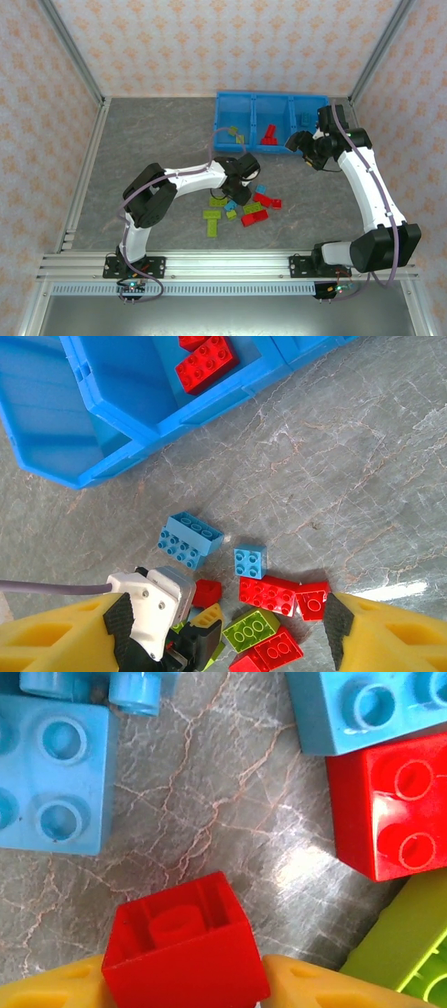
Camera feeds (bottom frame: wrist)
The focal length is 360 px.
<question>How much lateral travel brings the tool tip in line with the small red lego at pixel (185, 959)?</question>
<answer>Probably 0.001 m left.</answer>
